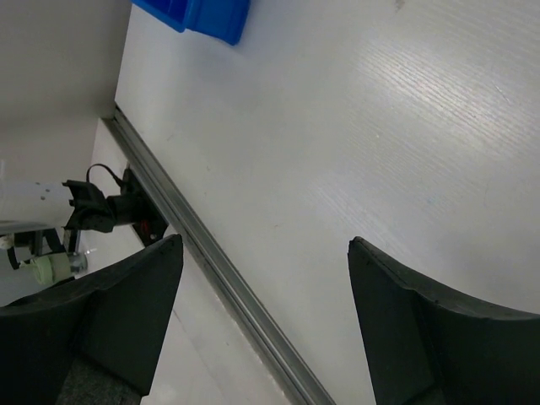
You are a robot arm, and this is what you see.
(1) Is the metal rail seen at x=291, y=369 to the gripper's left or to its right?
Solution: right
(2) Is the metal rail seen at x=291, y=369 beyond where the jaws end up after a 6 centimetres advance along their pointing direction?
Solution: no
